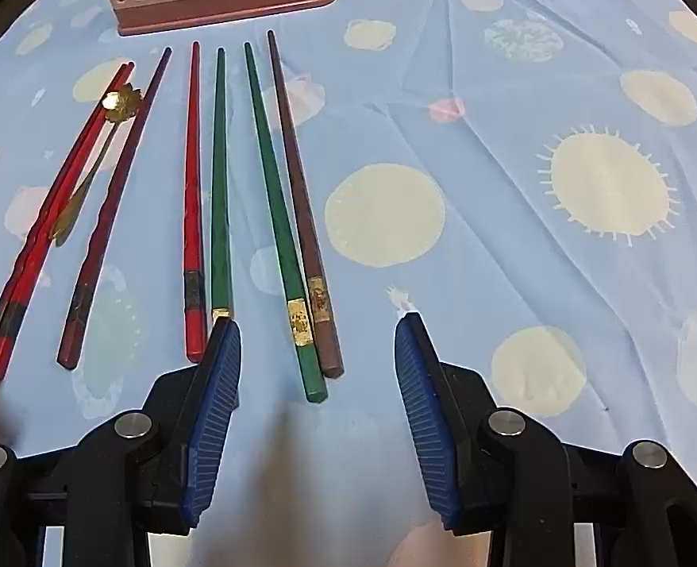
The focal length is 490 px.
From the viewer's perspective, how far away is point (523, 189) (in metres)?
0.206

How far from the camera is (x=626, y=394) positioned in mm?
152

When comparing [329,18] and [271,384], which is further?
[329,18]

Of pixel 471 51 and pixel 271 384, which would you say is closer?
pixel 271 384

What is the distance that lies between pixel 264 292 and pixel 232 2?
0.243m

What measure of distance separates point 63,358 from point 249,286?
8.6 cm

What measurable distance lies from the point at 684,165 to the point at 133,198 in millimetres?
282

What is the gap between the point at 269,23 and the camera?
310 millimetres

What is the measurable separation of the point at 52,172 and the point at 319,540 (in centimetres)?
24.9

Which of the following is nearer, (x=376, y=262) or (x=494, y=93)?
(x=376, y=262)

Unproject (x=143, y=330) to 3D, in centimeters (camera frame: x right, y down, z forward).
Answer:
(-8.4, 2.1, 19.1)

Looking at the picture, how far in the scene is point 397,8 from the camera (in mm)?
298

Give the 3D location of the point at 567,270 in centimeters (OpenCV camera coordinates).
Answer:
(8.7, -0.3, 18.2)

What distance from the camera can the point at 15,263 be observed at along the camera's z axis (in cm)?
21.6

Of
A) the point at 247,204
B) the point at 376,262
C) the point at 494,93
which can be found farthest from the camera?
the point at 494,93

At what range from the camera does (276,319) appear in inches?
7.39

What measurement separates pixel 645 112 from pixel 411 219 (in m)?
0.151

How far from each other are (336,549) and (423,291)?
99 millimetres

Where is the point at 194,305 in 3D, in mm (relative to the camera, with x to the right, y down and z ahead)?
(-60, 10, 189)

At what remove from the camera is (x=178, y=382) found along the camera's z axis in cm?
9.4

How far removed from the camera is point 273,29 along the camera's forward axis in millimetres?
305

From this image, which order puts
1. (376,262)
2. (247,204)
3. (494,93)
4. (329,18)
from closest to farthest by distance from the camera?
(376,262), (247,204), (494,93), (329,18)

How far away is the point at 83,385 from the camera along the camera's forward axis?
180 millimetres
